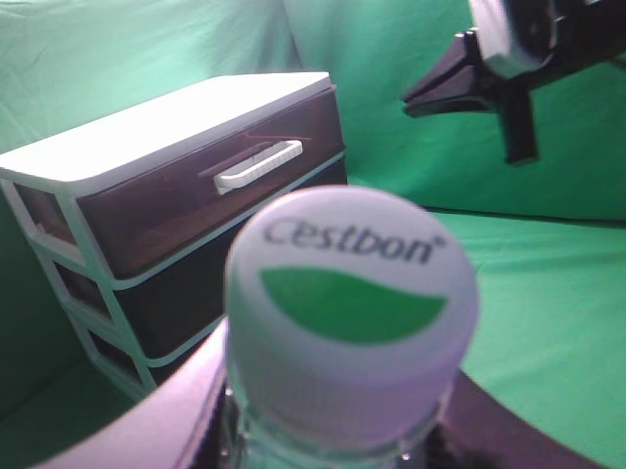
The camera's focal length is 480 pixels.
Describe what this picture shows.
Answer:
A white Cestbon bottle cap is close to the camera between gripper fingers, with a white-topped set of dark drawers behind it on a green cloth and part of another black and white gripper at the upper right.
Are the camera and pixel (x=113, y=107) more than 37cm apart? Format: JSON
Answer:
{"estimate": true}
Estimate the camera's range to the point at pixel (x=186, y=195). (in cm) No need to be exact. Format: JSON
Answer:
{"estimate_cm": 46}
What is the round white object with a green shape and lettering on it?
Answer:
It is the cap of a Cestbon bottle.
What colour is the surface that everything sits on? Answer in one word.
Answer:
Green
What's the depth to pixel (x=293, y=377) in cm? No need to be exact. Format: JSON
Answer:
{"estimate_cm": 6}
